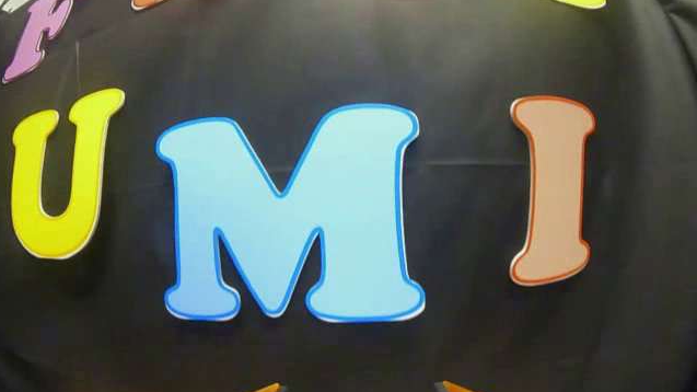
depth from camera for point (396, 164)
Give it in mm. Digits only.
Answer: 419
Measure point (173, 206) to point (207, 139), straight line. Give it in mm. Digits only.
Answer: 109
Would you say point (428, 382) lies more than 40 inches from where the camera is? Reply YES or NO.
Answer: NO
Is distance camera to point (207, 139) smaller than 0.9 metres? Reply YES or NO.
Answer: YES
